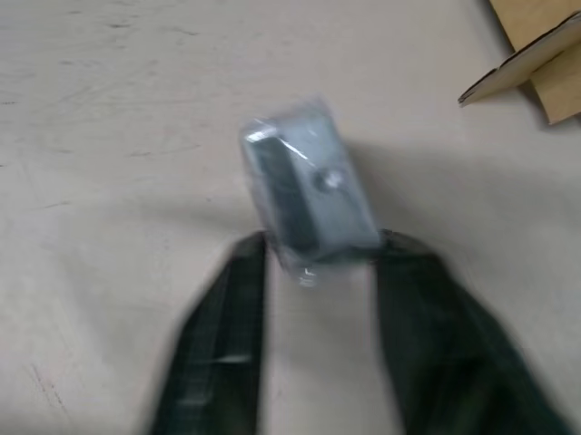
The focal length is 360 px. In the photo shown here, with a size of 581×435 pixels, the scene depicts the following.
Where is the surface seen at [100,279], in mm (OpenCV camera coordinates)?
(-61, 21, 117)

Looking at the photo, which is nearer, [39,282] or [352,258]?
[352,258]

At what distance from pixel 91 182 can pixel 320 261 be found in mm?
88

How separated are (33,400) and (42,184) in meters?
0.068

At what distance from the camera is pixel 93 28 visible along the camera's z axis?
0.133 m

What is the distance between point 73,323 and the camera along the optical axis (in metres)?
0.113

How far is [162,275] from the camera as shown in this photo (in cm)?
11.8

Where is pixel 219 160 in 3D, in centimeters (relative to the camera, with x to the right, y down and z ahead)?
(-2.4, -2.0, 12.7)

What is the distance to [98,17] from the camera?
134 mm

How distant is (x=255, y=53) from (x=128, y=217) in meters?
0.076

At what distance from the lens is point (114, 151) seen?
0.410ft

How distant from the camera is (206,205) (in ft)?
0.405

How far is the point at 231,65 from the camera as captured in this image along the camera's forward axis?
0.134 meters

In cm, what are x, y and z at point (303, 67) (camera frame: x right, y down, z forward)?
(0.7, -5.7, 13.5)

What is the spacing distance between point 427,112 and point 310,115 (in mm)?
68

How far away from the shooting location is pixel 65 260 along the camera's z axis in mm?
117

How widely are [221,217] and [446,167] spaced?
0.083 metres

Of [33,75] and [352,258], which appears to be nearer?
[352,258]

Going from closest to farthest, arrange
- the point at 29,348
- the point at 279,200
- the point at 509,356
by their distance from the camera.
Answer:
the point at 509,356
the point at 279,200
the point at 29,348

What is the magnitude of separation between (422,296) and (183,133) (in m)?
0.098

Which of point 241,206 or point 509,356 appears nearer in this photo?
point 509,356

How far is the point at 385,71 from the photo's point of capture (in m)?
0.137

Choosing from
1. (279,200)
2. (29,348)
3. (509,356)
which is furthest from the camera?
(29,348)
